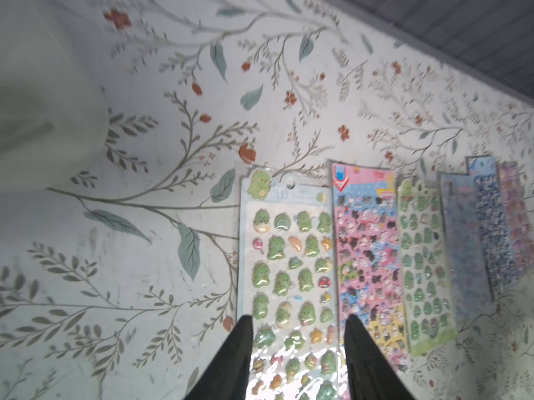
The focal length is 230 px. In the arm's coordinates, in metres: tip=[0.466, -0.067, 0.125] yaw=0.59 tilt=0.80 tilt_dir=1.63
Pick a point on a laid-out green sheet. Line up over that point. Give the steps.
Laid-out green sheet: at (289, 249)
Going straight down, the gripper lands at: (240, 289)
Offset right in the picture: about 0.044 m
Offset up in the picture: about 0.030 m
Picture right, in the arm's axes = (cos(yaw), sin(yaw)) = (cos(0.59), sin(0.59)) = (0.831, 0.556)
Picture up, in the arm's axes = (-sin(yaw), cos(yaw)) = (-0.556, 0.831)
Move = offset right * picture right + offset up * picture up = 0.044 * (0.831, 0.556) + 0.030 * (-0.556, 0.831) = (0.020, 0.049) m
Goal = tip + move = (0.466, -0.067) + (0.020, 0.049) = (0.486, -0.018) m
Distance to move = sqrt(0.020^2 + 0.049^2) = 0.053 m
Lined up before the move (within 0.02 m)? 0.053 >= 0.02, so no
